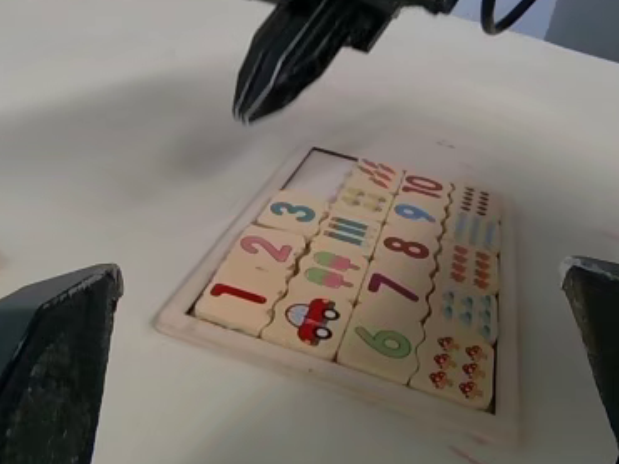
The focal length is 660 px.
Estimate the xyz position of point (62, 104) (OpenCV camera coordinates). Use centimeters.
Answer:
(-15.5, -8.1, 40.3)

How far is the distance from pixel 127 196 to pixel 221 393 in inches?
5.39

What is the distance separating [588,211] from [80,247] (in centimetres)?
29.3

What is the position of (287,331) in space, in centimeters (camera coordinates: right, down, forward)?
(-0.8, 3.7, 24.7)

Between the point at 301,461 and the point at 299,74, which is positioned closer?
the point at 301,461

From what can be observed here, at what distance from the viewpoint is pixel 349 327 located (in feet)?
0.834

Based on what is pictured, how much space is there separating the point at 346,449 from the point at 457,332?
79mm

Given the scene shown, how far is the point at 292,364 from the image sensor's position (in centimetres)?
23.4

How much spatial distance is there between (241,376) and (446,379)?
7.4 cm

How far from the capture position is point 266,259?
0.933 ft

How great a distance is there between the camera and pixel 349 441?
0.692 feet

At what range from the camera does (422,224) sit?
338mm

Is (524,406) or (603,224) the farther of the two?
(603,224)

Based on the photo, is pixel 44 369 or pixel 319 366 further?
pixel 319 366

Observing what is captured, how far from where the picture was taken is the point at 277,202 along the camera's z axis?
0.333 metres

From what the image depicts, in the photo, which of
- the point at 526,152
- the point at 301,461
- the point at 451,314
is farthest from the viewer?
the point at 526,152

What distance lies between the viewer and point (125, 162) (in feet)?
1.152

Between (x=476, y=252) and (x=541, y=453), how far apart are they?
0.119 m

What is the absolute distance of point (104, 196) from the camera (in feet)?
1.034

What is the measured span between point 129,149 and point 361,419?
21.8 centimetres

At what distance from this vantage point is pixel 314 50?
0.992 feet

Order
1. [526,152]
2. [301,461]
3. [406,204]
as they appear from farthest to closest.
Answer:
[526,152]
[406,204]
[301,461]

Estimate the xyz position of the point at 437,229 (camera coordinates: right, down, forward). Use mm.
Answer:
(65, -2, 335)
